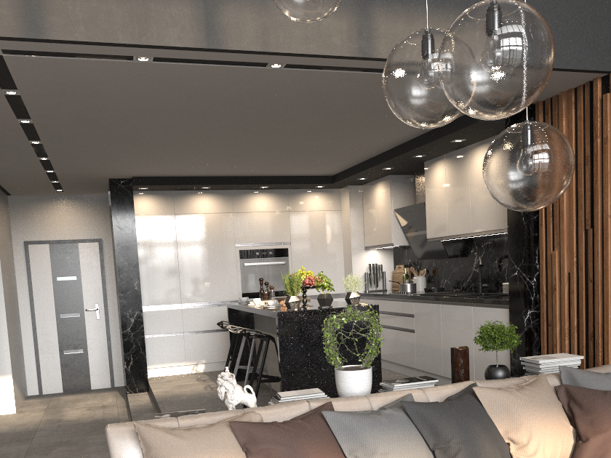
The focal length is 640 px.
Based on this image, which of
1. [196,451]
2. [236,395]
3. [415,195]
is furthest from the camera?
[415,195]

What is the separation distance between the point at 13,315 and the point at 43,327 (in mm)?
661

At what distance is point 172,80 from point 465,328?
3368 millimetres

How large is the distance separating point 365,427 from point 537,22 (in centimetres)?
201

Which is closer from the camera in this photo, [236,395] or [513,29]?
[513,29]

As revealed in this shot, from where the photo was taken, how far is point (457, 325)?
589cm

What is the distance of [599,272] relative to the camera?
170 inches

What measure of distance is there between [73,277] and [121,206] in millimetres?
1721

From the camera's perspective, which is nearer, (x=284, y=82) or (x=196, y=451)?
(x=196, y=451)

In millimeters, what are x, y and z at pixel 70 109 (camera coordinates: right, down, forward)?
(-1596, -794, 4546)

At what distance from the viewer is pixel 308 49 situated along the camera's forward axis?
3.68 metres

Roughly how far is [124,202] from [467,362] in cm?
505

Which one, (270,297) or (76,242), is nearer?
(270,297)

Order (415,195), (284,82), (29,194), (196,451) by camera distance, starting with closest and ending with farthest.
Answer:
(196,451) < (284,82) < (415,195) < (29,194)

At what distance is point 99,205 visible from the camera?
8.85m

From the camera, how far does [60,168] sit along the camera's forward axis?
6749 mm

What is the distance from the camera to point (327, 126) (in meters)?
5.48

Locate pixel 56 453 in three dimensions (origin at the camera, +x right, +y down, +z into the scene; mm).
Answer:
(-2182, 1945, 5356)

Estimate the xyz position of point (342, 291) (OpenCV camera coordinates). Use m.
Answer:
(0.51, 0.86, 8.66)

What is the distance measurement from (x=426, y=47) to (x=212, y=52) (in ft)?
7.14

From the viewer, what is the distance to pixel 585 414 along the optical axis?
3160 mm

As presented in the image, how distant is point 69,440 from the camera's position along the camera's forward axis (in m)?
5.77

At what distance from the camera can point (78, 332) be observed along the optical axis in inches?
338
